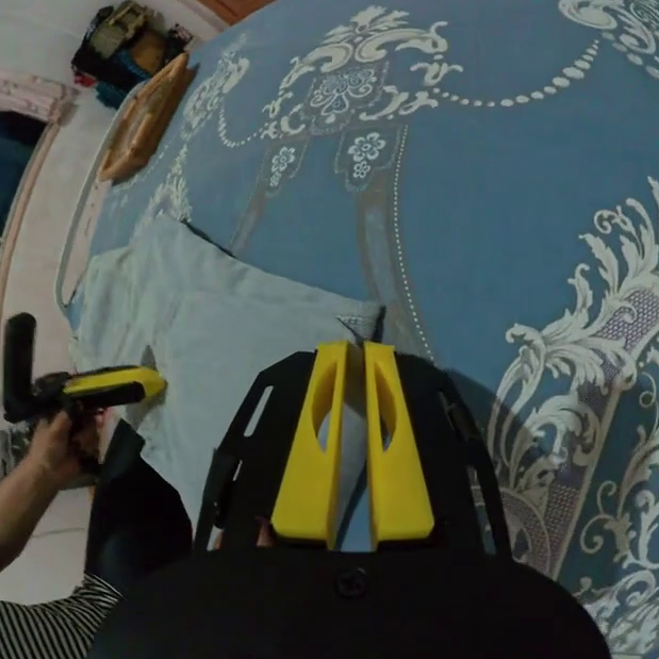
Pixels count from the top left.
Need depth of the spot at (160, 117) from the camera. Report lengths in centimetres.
66.4 cm
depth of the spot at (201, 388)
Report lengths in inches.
12.8 in
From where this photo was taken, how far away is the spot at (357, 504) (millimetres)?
220 mm
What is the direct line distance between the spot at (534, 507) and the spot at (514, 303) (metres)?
0.146 m
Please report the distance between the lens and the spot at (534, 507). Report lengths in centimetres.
15.2 cm
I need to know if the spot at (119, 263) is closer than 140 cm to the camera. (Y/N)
Y
